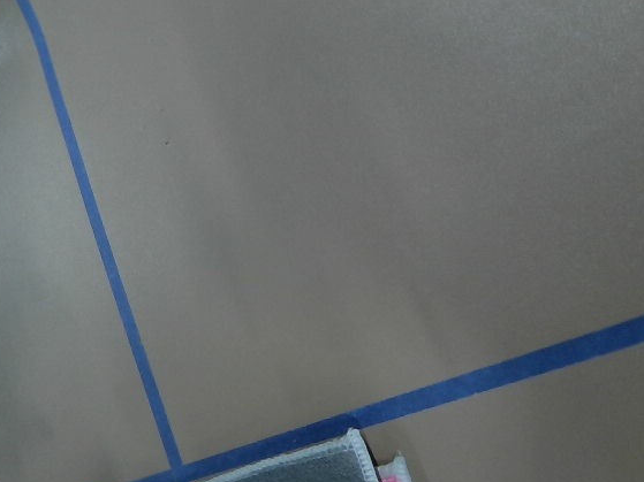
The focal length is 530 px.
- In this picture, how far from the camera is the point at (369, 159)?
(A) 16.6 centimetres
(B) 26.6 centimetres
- (B)
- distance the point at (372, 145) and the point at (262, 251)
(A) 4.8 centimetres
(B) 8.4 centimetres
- (B)
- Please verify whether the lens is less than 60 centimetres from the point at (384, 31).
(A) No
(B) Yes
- (B)
